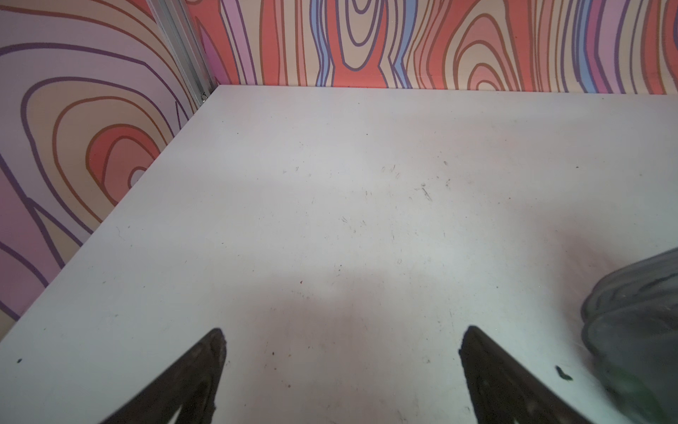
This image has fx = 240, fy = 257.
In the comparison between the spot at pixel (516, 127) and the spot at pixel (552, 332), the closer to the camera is the spot at pixel (552, 332).
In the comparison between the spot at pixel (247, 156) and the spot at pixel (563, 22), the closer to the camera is the spot at pixel (247, 156).
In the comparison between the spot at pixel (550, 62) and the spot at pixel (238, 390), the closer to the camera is the spot at pixel (238, 390).
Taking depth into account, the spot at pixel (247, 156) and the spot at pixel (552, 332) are 308 mm apart.
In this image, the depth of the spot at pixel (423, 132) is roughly 298 mm.
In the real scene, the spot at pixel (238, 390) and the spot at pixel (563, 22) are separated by 539 mm, point to point.
